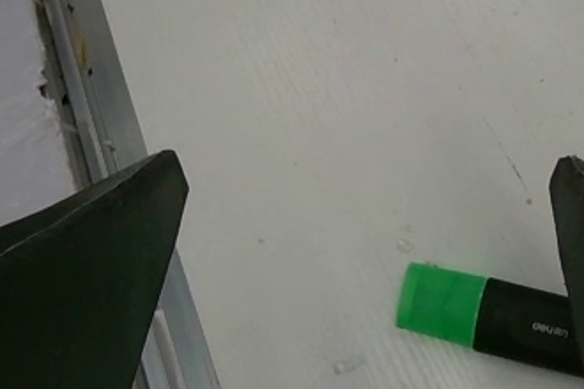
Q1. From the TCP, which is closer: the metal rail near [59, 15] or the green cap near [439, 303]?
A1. Of the green cap near [439, 303] and the metal rail near [59, 15], the fingertips are closer to the green cap.

